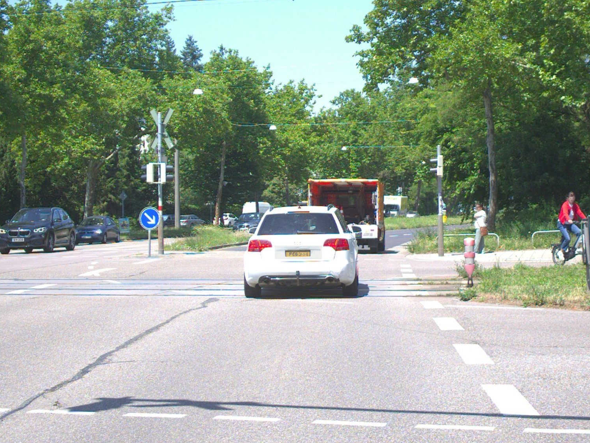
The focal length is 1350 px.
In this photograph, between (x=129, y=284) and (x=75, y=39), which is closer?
(x=129, y=284)

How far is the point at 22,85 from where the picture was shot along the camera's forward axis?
6615cm

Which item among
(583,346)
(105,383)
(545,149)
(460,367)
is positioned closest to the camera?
(105,383)

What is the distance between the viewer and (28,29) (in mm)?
67393

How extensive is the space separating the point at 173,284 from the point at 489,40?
67.8 ft

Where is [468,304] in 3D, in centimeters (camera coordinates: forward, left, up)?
(1877, -242, -115)

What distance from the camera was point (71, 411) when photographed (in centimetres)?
963

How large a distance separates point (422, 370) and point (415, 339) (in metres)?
2.50

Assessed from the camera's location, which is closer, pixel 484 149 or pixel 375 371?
pixel 375 371

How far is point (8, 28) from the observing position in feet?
194

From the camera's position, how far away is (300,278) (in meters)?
19.6

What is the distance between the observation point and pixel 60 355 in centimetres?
1311

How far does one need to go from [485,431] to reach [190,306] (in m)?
10.9

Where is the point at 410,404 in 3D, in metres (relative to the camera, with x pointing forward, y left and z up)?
(9.70, -0.83, -1.31)

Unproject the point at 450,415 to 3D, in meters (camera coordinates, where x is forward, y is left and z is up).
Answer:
(9.19, -1.06, -1.32)

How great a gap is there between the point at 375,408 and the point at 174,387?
186 centimetres

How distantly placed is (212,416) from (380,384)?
75.6 inches

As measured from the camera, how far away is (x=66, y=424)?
9.02 m

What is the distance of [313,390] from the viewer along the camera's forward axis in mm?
10425

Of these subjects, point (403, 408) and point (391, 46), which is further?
point (391, 46)

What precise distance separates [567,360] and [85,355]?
4.54 m

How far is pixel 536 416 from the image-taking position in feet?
30.1

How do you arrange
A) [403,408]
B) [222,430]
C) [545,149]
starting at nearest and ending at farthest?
[222,430], [403,408], [545,149]
